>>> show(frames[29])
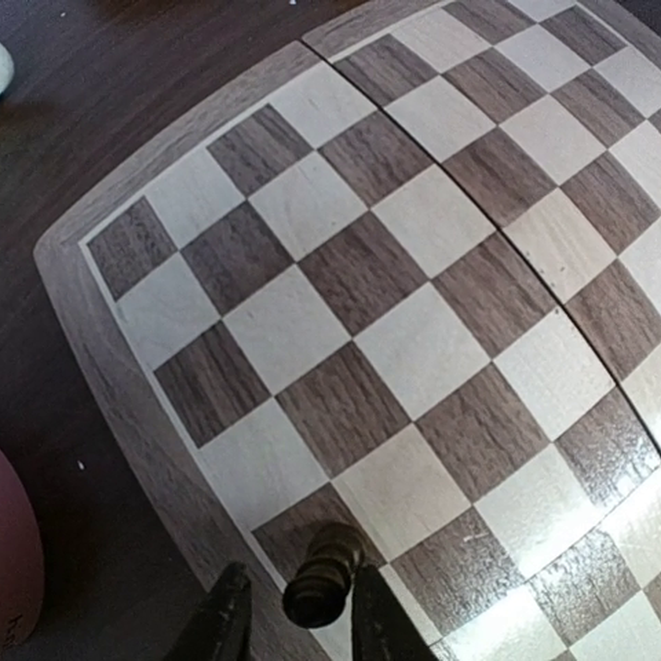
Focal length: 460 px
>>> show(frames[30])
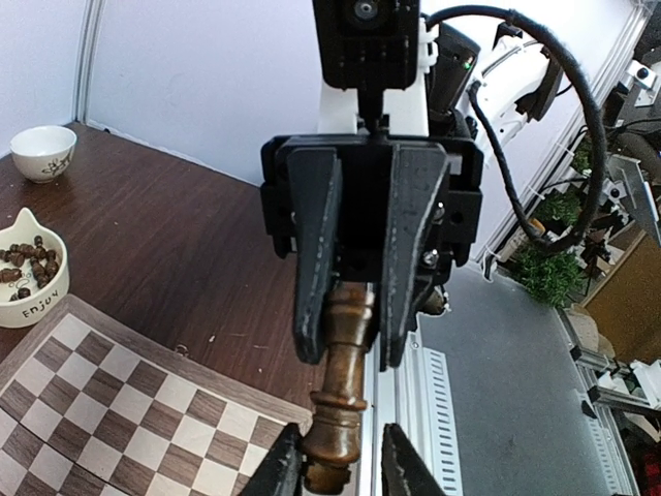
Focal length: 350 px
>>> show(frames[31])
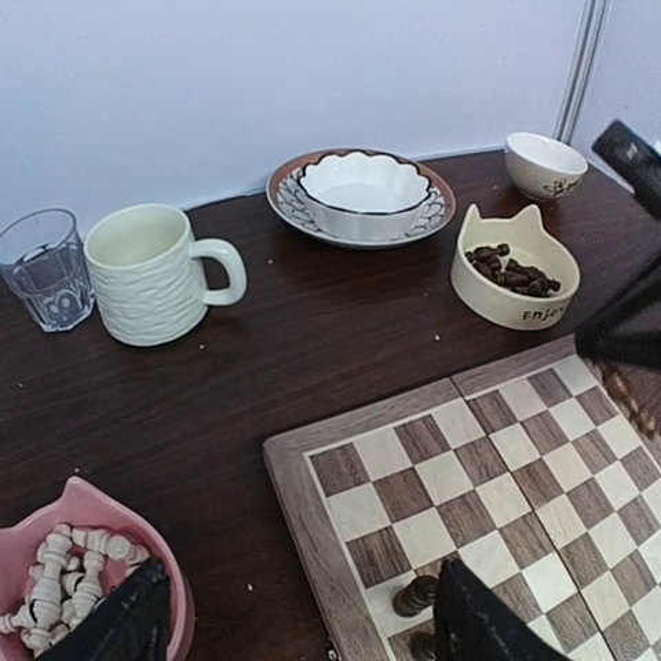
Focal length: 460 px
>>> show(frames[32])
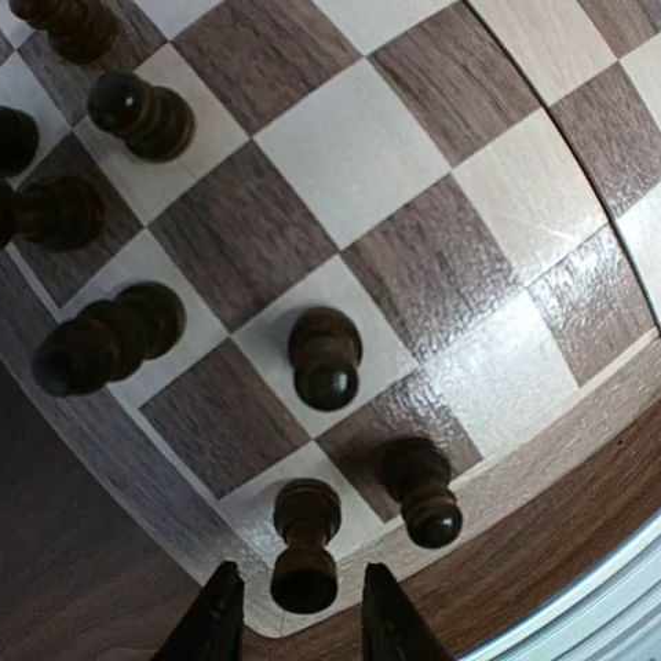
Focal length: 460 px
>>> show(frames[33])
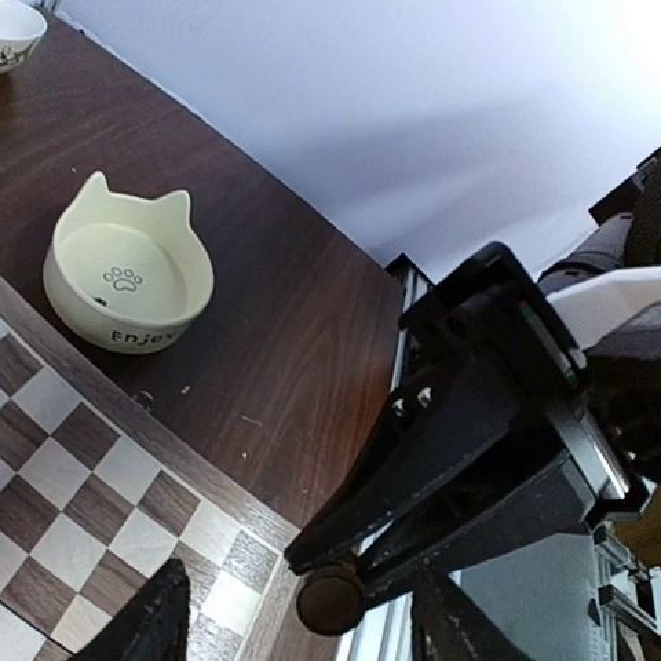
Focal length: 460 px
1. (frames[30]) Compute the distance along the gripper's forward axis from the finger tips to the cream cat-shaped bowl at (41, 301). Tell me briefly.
154 mm or so.
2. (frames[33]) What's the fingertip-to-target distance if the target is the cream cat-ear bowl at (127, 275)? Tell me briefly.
Looks like 296 mm.
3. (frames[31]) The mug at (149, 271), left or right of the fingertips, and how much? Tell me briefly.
Maybe 115 mm to the left.
